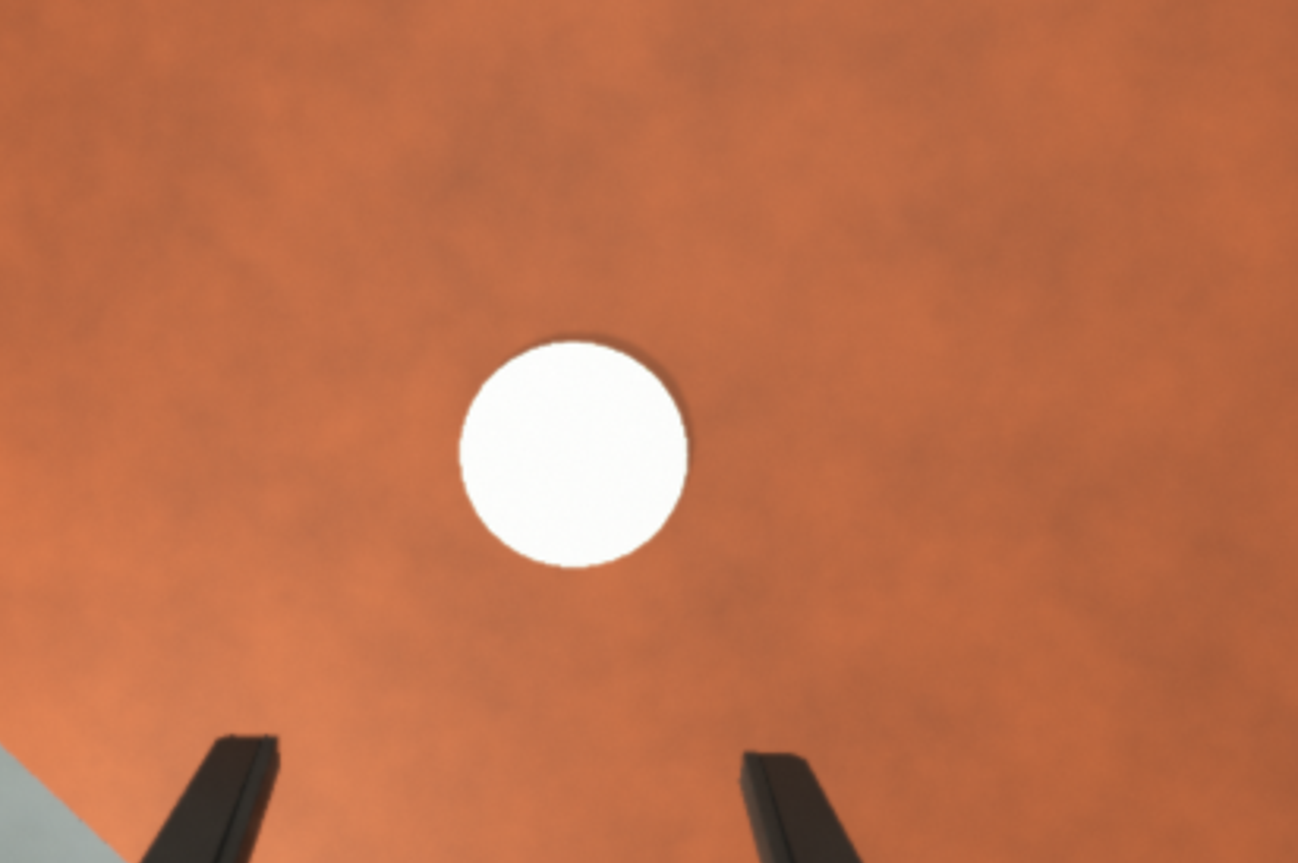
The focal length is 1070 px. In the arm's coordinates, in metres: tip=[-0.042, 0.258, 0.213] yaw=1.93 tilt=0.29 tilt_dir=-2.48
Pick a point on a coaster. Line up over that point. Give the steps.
Coaster: at (574, 455)
Spot straight below the gripper: (582, 446)
Error right in the picture ≈ -0.003 m
Error up in the picture ≈ -0.003 m
Picture right, in the arm's axes = (cos(yaw), sin(yaw)) = (cos(1.93), sin(1.93)) = (-0.352, 0.936)
Picture up, in the arm's axes = (-sin(yaw), cos(yaw)) = (-0.936, -0.352)
Move = error right × picture right + error up × picture up = -0.003 × (-0.352, 0.936) + (-0.003) × (-0.936, -0.352) = (0.004, -0.002) m
Target = tip + move = (-0.042, 0.258) + (0.004, -0.002) = (-0.038, 0.256) m
Distance to move = √(0.004² + (-0.002)²) = 0.004 m
Already lined up (within 0.02 m)? 0.004 < 0.02, so yes
